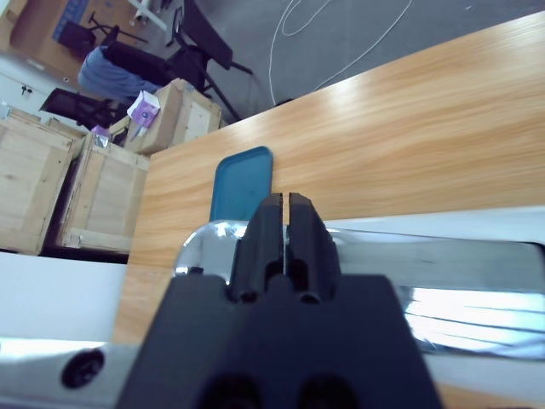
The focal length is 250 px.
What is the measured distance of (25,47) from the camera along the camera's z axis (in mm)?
2624

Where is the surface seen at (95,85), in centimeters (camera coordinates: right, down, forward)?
(-99.3, -70.8, 134.9)

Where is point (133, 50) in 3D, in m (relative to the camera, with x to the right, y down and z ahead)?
(-0.735, -0.834, 1.256)

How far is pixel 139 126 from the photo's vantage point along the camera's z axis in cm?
128.9

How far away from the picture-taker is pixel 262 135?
0.57m

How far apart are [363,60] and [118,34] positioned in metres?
3.78

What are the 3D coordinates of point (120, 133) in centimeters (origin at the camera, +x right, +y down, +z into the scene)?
(-100.0, -52.3, 158.4)

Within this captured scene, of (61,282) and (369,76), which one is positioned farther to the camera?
(61,282)

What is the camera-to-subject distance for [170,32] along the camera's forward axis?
1.41 metres

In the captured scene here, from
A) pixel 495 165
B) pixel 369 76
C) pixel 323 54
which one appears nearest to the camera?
pixel 495 165

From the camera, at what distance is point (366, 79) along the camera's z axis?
44.7cm

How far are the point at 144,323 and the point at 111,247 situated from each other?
47.5 centimetres

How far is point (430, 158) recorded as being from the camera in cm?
35.2

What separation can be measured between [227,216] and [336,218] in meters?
0.26

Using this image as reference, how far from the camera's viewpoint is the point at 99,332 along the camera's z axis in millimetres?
777

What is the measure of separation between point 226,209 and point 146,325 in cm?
37.6

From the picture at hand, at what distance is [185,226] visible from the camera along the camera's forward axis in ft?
2.14

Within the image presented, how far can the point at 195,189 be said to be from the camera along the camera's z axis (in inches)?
26.38

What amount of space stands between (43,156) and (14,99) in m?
2.94

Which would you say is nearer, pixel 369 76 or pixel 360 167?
pixel 360 167

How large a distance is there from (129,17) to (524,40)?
15.764ft

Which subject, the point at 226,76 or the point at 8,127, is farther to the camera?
the point at 226,76

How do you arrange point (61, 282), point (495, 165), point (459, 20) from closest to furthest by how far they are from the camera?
1. point (495, 165)
2. point (61, 282)
3. point (459, 20)
